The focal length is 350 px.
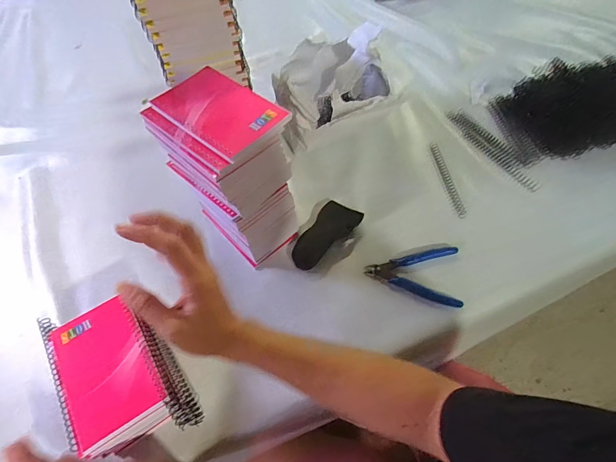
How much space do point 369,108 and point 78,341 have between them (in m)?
0.447

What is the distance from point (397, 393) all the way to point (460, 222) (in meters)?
0.278

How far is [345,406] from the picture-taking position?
32.4cm

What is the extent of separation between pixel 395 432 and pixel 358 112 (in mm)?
387

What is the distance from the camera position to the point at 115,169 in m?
0.608

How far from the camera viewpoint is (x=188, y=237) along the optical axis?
29.8 cm

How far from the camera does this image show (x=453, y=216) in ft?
1.657

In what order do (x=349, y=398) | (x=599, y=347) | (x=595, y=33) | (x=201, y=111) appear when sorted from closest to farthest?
(x=349, y=398) → (x=201, y=111) → (x=595, y=33) → (x=599, y=347)

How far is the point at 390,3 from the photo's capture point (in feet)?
2.653

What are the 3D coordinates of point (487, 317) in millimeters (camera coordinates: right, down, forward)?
(224, 108, 434)

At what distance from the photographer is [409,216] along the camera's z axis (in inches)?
20.47

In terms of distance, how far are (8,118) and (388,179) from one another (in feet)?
2.409

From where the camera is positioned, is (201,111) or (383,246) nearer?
(201,111)

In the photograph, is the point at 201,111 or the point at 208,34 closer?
the point at 201,111

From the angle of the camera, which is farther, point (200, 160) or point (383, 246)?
point (383, 246)

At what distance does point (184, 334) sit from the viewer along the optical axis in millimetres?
278

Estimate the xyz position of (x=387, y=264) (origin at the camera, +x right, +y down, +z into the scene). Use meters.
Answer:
(0.107, 0.045, 0.469)

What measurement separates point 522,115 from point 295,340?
52.8 cm

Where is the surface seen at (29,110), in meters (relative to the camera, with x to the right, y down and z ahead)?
(-0.552, -0.239, 0.698)

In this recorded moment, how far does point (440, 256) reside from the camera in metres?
0.471

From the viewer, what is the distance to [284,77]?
514mm

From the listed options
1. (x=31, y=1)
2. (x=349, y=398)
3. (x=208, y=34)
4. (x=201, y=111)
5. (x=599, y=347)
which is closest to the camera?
(x=349, y=398)

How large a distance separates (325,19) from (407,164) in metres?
0.429
